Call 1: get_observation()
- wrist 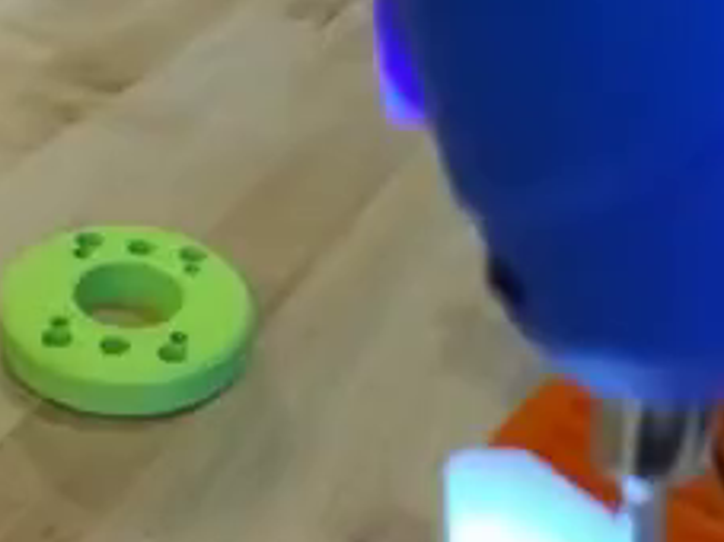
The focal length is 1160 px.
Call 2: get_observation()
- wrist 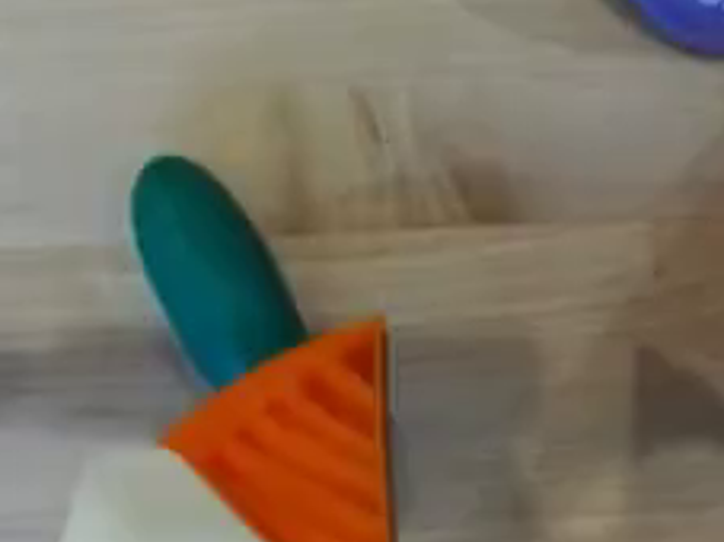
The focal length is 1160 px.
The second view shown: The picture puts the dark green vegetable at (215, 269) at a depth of 0.314 metres.
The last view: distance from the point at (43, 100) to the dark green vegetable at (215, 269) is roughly 0.080 metres
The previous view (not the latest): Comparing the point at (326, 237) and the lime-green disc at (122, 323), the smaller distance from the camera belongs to the lime-green disc at (122, 323).
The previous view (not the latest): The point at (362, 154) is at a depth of 0.558 metres.
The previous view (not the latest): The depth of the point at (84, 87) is 0.560 metres.
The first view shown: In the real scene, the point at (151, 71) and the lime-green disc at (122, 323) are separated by 0.199 metres, point to point.
